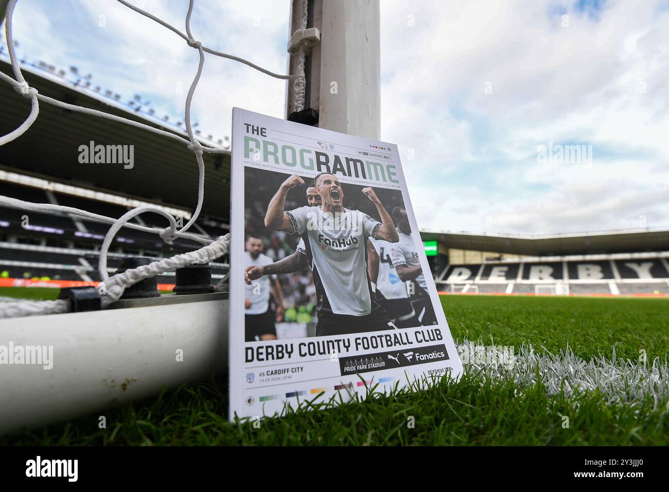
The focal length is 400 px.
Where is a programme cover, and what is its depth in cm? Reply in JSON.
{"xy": [325, 271], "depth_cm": 32.9}
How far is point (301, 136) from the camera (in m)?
0.366
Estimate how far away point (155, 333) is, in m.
0.269
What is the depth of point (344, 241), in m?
0.347
